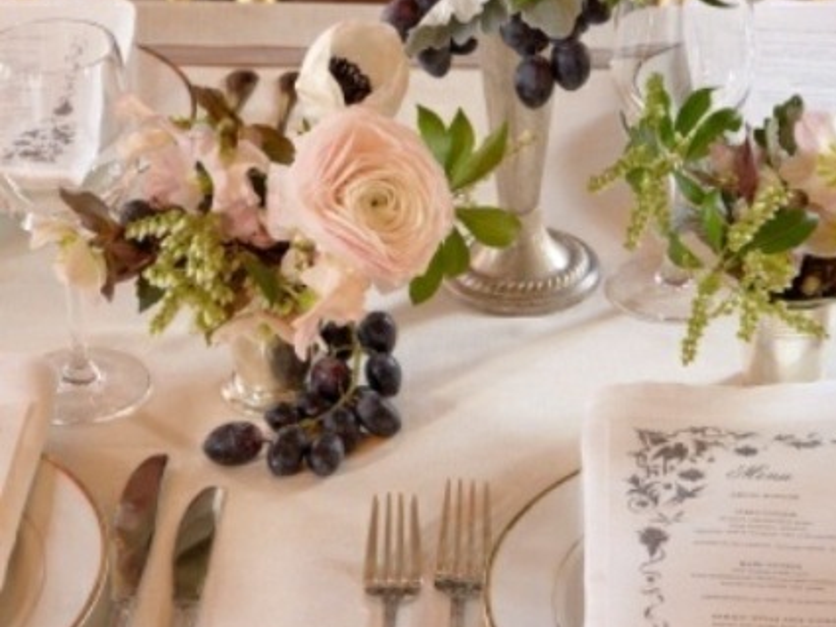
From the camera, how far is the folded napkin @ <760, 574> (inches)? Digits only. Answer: 65.1
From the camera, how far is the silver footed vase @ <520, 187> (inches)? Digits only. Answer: 77.1
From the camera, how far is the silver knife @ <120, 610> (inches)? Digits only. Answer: 65.9
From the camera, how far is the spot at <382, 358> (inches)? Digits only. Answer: 72.9
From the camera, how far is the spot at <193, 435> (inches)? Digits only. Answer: 72.2
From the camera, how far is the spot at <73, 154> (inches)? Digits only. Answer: 72.4
